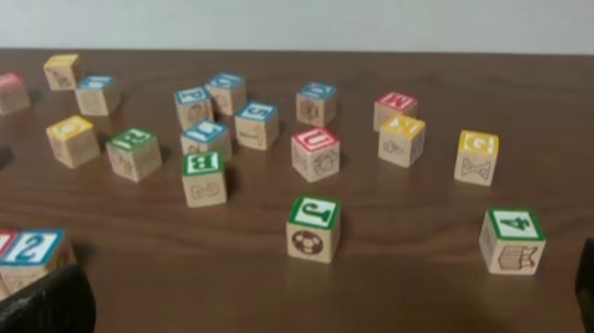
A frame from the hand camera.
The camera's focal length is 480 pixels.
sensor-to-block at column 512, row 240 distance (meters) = 0.295
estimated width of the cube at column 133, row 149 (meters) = 0.042
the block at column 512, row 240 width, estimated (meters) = 0.041
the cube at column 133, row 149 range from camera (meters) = 0.382
